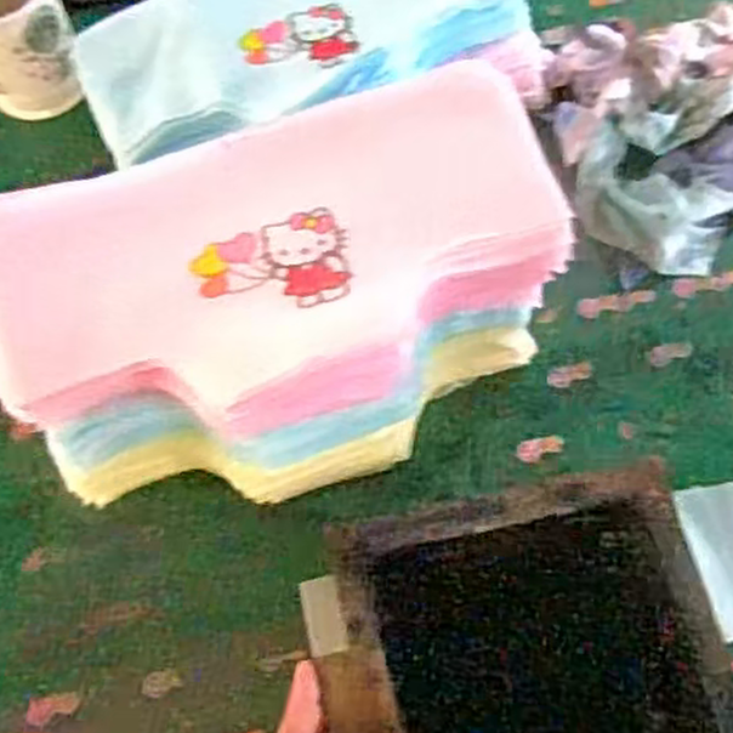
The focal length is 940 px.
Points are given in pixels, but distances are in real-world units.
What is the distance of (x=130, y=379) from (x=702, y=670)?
15.11 inches

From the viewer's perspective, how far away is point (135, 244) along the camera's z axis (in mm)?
536

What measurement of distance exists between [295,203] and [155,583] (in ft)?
0.943

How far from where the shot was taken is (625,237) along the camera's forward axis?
0.736m

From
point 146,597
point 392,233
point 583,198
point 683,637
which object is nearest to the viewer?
point 392,233

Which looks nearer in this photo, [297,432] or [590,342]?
[297,432]

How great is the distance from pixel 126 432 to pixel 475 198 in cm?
25.4

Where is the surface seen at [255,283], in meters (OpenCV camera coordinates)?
(-0.061, -0.046, 0.523)

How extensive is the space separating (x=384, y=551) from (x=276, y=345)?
0.572 feet

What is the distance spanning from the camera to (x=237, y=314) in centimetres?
51.7

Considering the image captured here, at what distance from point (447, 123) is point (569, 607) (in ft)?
1.024

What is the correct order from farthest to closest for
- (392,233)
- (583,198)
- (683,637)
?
(583,198) > (683,637) > (392,233)

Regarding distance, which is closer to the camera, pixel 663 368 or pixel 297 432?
pixel 297 432

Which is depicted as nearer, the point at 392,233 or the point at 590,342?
the point at 392,233

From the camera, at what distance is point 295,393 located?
51.2cm

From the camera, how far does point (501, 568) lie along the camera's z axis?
24.07 inches

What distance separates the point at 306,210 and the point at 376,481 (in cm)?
22.3

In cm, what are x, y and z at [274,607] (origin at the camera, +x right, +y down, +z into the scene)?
(-6.3, 16.6, 64.8)

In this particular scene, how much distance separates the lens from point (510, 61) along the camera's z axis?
2.436ft

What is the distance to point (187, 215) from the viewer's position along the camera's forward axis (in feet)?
1.781

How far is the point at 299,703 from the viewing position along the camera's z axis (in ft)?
1.761

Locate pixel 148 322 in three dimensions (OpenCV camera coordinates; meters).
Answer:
(-0.120, -0.024, 0.523)

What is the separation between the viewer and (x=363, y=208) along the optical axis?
0.538m
